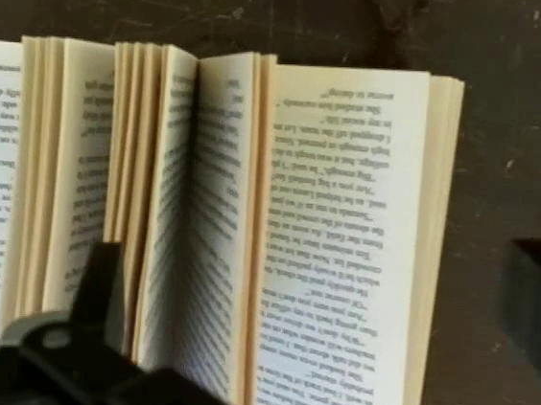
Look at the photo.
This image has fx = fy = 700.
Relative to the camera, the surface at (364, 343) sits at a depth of 25.6 centimeters.
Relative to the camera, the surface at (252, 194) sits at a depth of 20.7 centimeters.
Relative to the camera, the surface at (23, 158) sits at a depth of 20.0 centimeters.
